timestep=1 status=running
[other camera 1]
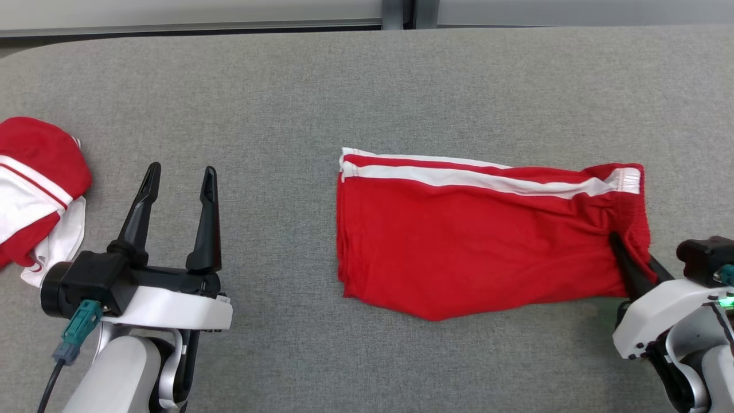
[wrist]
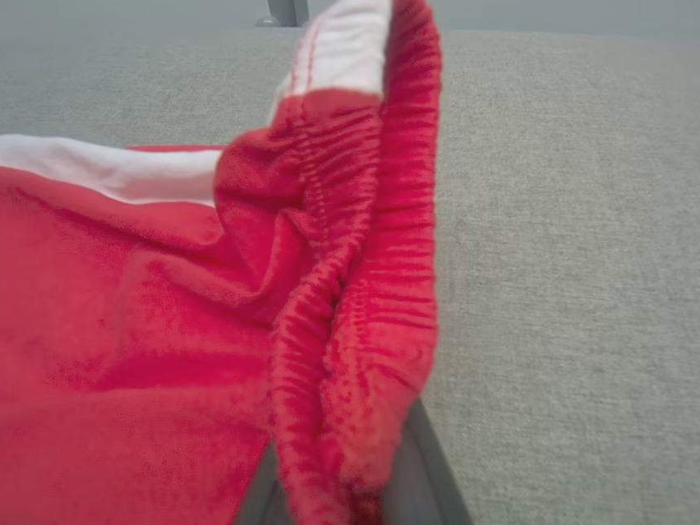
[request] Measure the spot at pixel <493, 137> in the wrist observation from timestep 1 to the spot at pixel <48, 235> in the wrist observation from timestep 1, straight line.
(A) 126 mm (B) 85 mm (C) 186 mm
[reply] C
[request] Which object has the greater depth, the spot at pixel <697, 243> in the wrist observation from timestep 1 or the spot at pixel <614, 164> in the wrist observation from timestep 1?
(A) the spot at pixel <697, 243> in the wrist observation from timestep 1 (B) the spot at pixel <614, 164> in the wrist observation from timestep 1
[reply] B
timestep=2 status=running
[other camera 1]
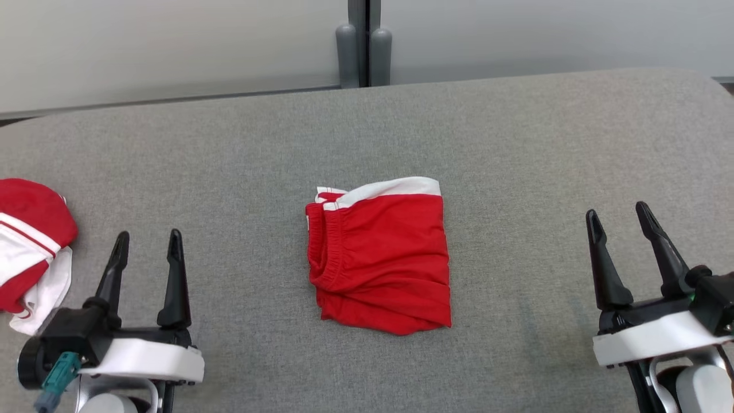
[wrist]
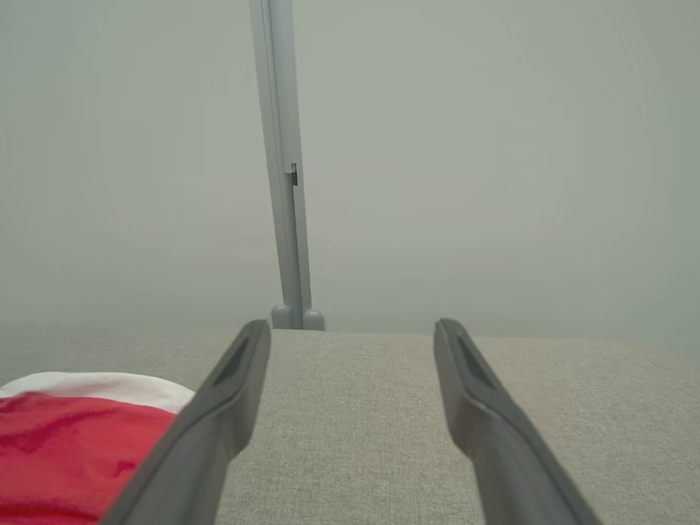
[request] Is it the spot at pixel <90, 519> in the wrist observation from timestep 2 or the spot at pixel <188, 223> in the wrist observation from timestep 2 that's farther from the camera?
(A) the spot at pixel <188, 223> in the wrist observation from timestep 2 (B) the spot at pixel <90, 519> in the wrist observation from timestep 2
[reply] A
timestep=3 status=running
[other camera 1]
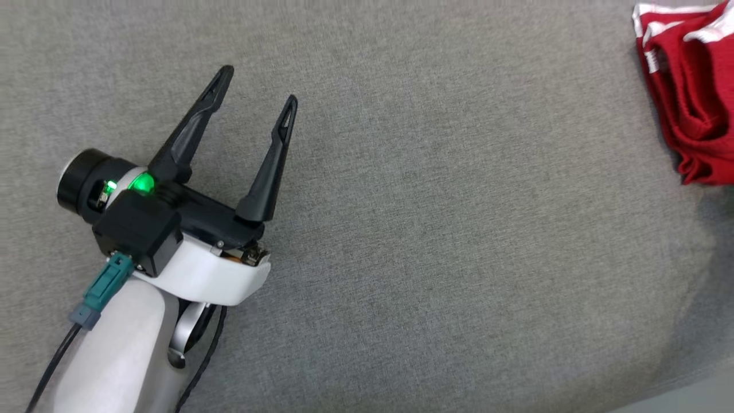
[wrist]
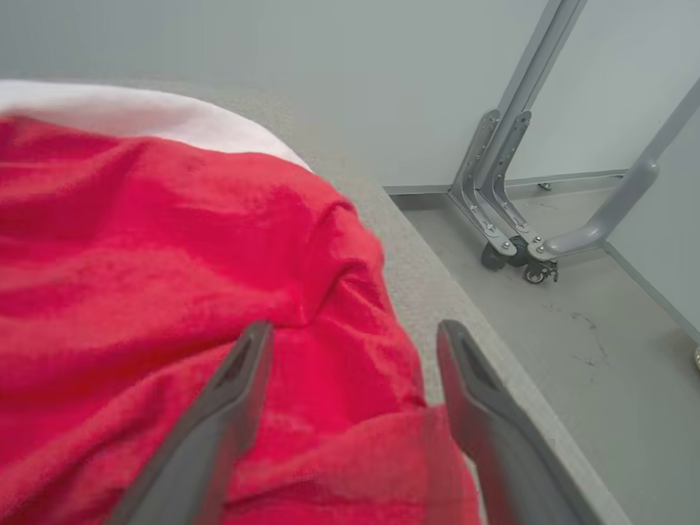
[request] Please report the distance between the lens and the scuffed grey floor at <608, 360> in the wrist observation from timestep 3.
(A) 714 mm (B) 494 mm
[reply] A
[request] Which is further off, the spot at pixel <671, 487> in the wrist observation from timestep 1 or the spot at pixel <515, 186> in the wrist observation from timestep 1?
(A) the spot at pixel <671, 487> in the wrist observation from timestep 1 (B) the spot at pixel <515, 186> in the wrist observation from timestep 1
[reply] B
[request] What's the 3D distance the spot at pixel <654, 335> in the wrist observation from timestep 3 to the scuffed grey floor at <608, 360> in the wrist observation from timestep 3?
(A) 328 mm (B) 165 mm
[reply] B
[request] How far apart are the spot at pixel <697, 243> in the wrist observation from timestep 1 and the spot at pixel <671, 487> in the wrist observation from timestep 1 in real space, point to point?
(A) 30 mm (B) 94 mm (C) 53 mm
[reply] B
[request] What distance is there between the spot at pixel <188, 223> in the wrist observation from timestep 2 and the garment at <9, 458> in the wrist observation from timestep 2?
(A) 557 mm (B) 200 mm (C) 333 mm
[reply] A
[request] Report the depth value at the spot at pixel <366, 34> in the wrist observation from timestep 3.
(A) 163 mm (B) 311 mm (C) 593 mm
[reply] C
